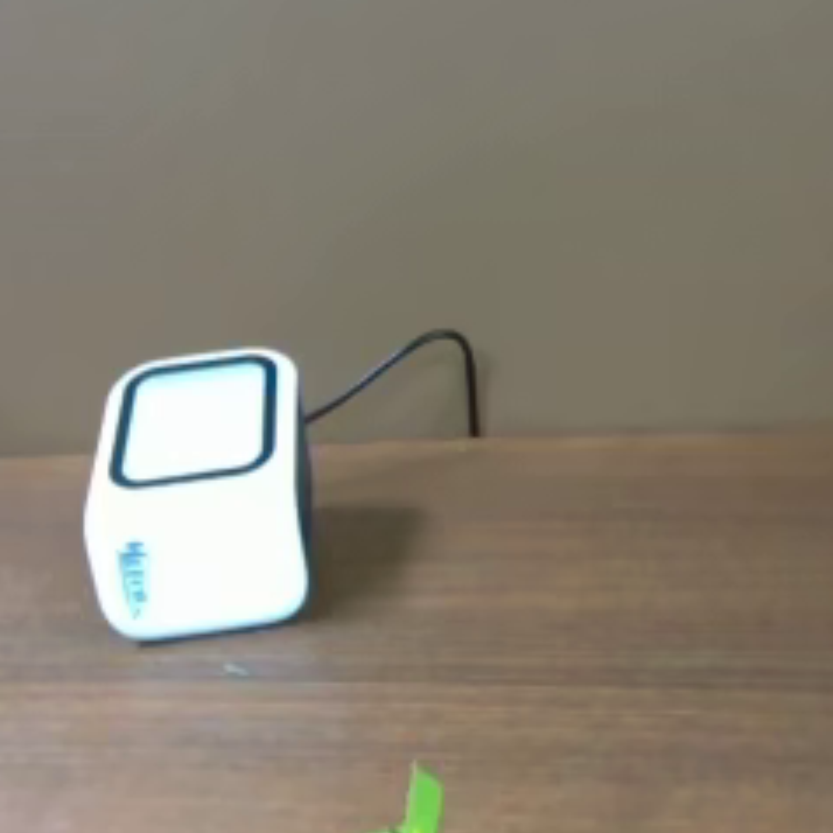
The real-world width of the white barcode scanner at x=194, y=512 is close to 9 centimetres.
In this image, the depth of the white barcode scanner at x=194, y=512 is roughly 47 centimetres.
